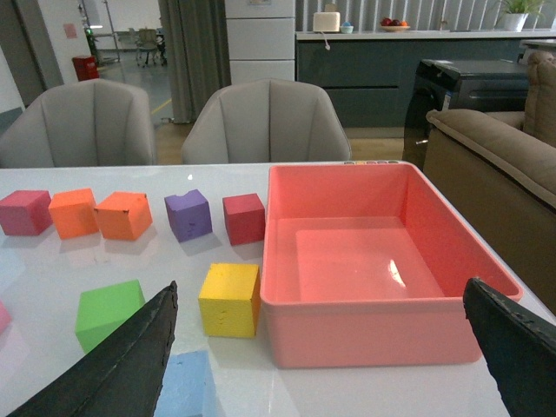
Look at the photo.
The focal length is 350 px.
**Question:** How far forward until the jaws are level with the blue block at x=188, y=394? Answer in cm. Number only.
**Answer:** 9.3

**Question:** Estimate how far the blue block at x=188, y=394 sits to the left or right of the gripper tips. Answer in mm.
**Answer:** left by 83

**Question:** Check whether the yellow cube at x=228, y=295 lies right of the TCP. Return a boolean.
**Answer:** False

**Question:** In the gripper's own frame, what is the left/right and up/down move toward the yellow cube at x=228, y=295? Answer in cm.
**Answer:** left by 6.3, down by 20.0

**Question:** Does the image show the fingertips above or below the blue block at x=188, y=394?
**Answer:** Above

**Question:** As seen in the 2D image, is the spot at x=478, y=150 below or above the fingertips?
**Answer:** Above

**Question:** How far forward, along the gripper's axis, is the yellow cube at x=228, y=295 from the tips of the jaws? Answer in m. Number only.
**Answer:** 0.208

